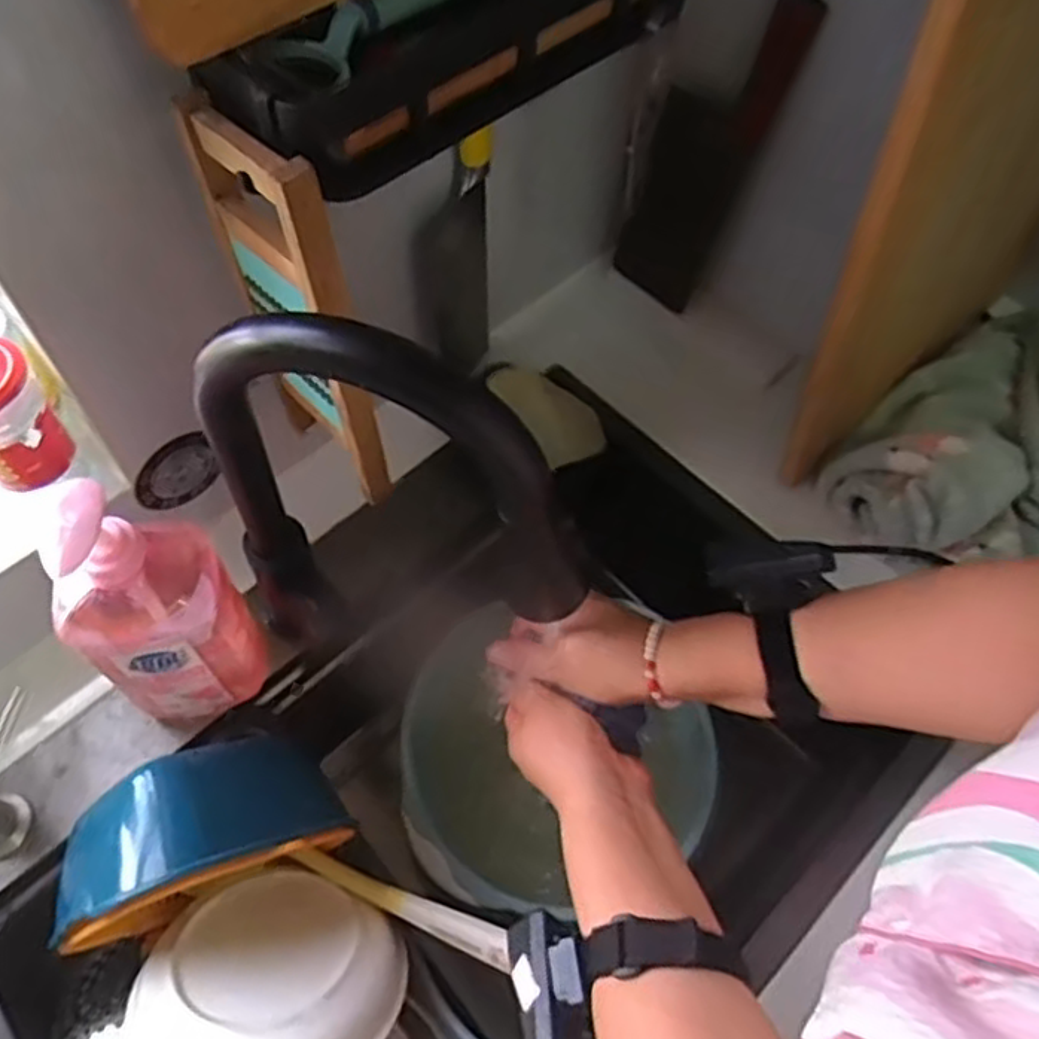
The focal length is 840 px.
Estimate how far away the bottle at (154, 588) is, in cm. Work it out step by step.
Edges: (49, 512), (257, 695)
True size ≈ 17.7 cm
Size in pixels = √((257 − 49)² + (695 − 512)²) = 277 px
Depth = focal length × true size / size in pixels = 840 × 17.7 / 277 = 53.7 cm
